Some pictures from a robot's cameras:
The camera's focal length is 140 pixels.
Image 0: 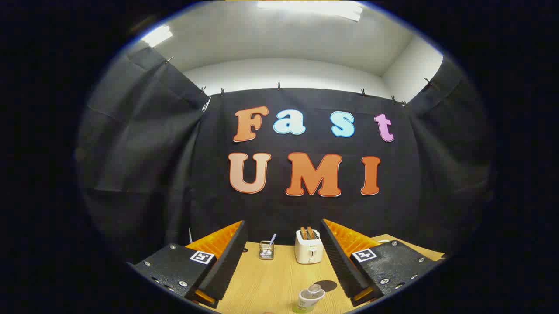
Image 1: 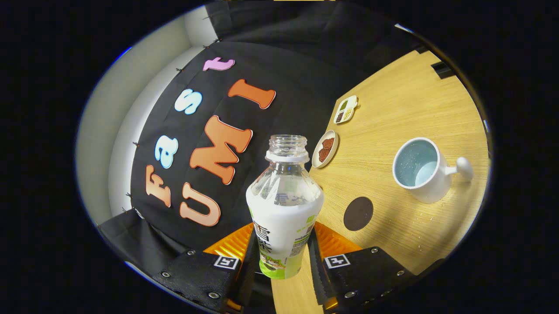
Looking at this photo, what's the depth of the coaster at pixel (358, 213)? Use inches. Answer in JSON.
{"value_in": 13.1}
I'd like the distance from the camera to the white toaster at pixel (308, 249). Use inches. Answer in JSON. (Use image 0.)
{"value_in": 20.7}
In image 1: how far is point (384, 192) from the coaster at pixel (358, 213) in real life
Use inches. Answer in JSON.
{"value_in": 3.9}
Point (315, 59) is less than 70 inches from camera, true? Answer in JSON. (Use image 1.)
{"value": true}
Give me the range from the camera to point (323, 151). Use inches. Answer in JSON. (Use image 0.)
{"value_in": 37.4}
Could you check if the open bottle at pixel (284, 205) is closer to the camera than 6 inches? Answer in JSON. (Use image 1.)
{"value": true}
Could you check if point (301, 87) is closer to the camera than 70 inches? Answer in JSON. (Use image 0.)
{"value": true}
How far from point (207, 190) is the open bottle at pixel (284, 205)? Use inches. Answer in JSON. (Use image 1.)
{"value_in": 32.2}
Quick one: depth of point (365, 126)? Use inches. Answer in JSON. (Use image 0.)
{"value_in": 40.0}
